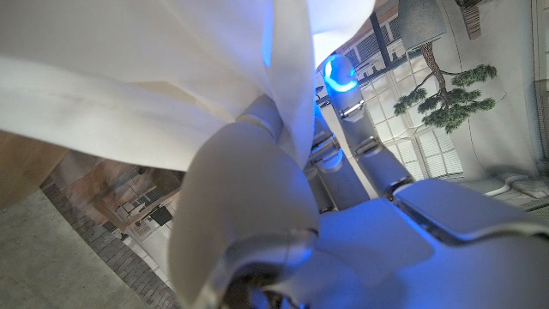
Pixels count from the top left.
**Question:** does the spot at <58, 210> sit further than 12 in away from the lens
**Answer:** yes

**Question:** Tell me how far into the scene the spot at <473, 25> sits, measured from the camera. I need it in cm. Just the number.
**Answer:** 38.9

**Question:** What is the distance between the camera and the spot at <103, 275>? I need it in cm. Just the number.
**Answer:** 82.8

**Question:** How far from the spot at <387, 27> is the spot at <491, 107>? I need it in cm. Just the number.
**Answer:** 29.2

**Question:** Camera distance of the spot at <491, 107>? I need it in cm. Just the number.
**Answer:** 43.2

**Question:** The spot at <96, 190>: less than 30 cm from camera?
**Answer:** no

